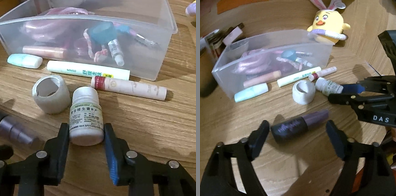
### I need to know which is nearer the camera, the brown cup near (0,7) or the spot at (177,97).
spot at (177,97)

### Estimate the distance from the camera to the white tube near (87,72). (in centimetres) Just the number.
17

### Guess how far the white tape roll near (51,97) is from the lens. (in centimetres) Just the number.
13

